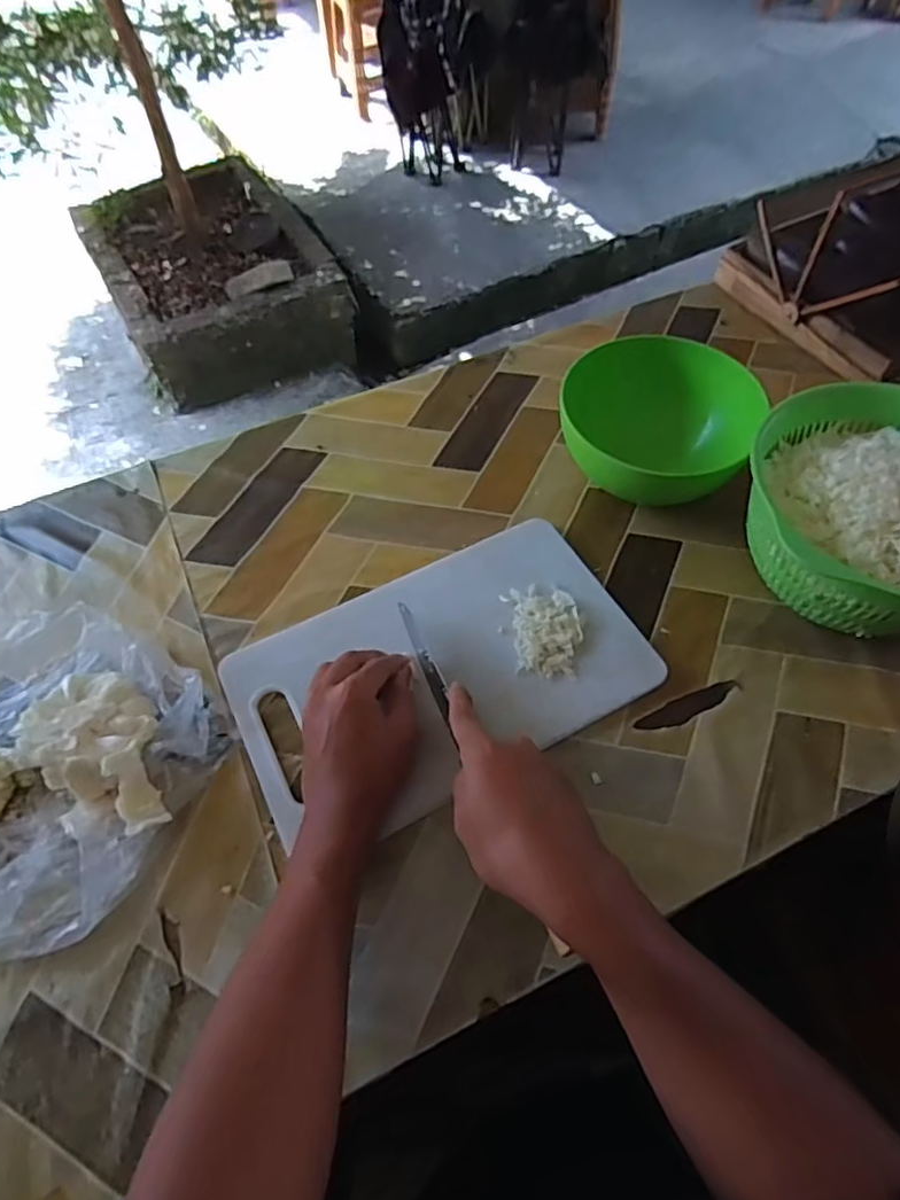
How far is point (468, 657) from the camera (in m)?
0.535
